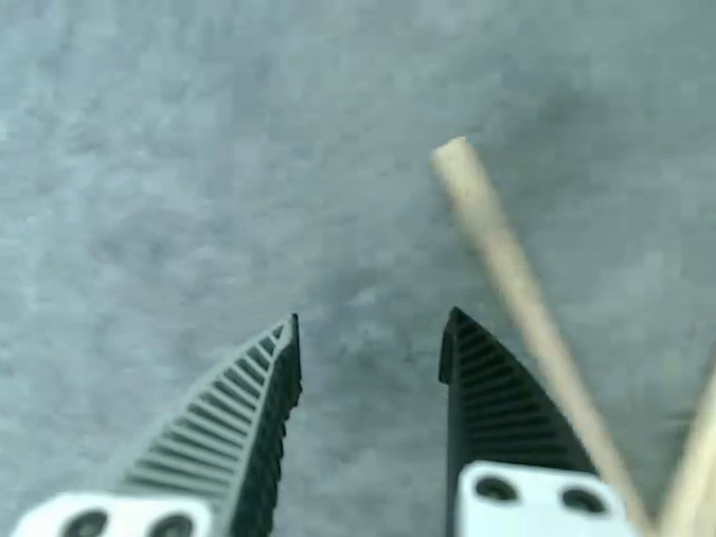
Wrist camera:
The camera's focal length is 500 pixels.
What distance separates the lone chopstick @ 457,159 from the camera? (in cm) Answer: approximately 14.9 centimetres
Find which of the spot at 622,299 and the spot at 150,94 lies farther from the camera. Answer: the spot at 622,299
Need depth of the spot at 378,506 from the camera. (in cm) Answer: approximately 16.0 centimetres
Estimate how far from the lens the spot at 149,204 is. (in cm) Answer: approximately 14.4 centimetres
Let me know the depth of the spot at 87,449. (in cm) Answer: approximately 15.0 centimetres
Camera-to-spot at 283,311 range? (in cm) Answer: approximately 15.0 centimetres
